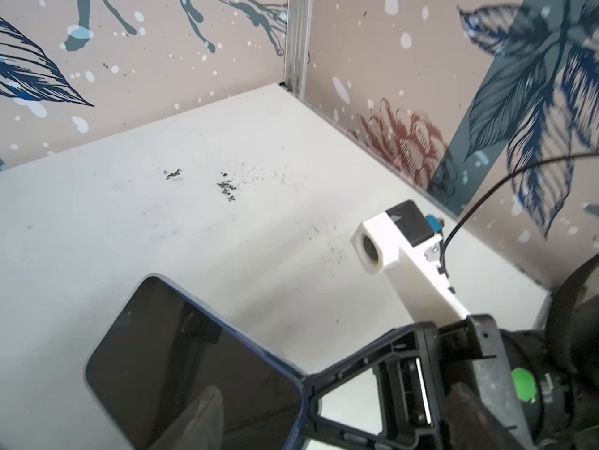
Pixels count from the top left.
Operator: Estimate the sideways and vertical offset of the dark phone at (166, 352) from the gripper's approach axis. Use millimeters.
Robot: 100 left / 59 down
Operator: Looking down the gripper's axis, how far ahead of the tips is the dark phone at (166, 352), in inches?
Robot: 2.9
